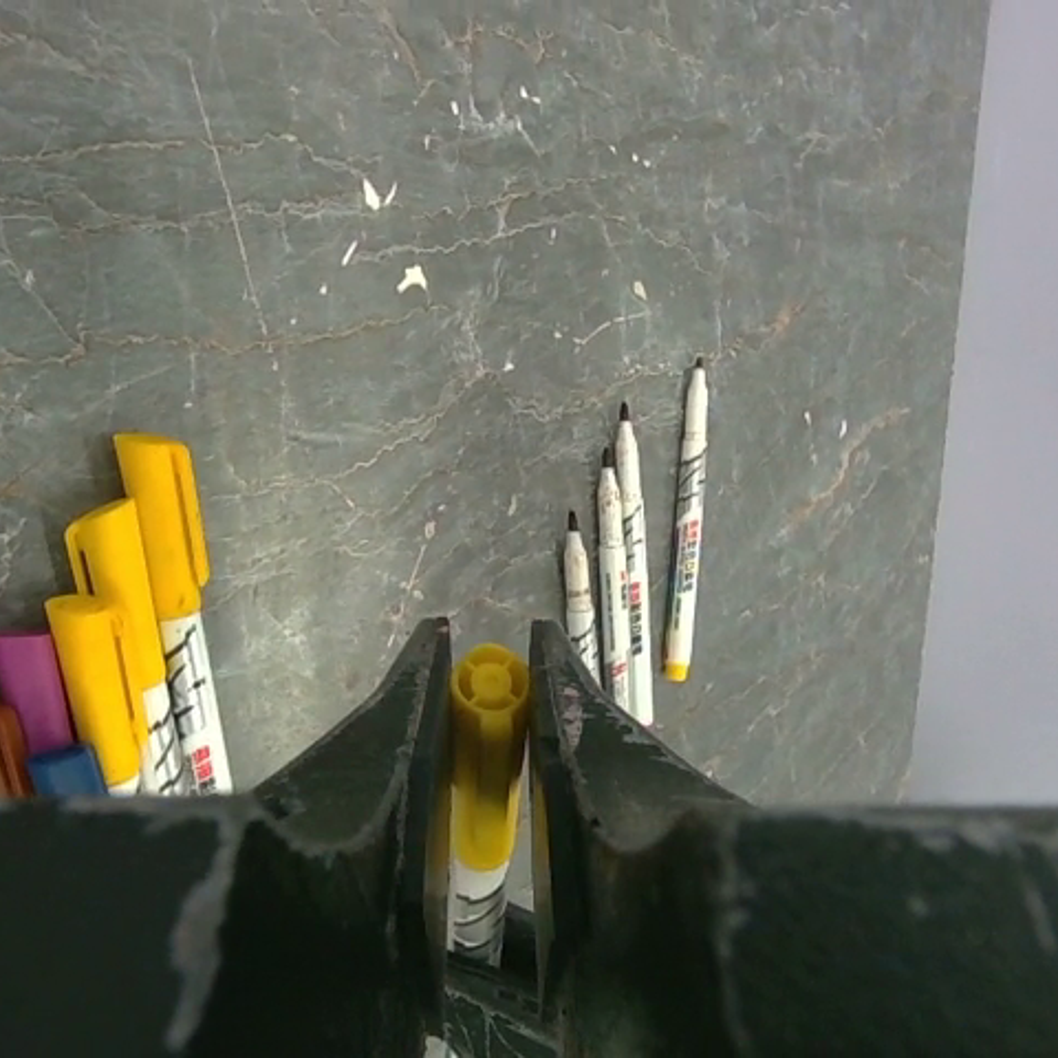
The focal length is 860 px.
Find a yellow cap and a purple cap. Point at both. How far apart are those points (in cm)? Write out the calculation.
Yellow cap: pixel (155, 463), depth ≈ 18.5 cm
Purple cap: pixel (23, 655), depth ≈ 16.9 cm
Offset in the image plane ≈ 4.4 cm
Depth offset = 18.5 − 16.9 = 1.6 cm
Distance = √(offset in the image plane² + depth offset²) = √(4.4² + 1.6²) = 4.7 cm
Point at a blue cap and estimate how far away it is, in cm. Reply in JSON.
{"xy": [62, 772], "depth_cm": 16.7}
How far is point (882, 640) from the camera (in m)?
0.563
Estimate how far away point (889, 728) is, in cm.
59.1
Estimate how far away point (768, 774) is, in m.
0.455
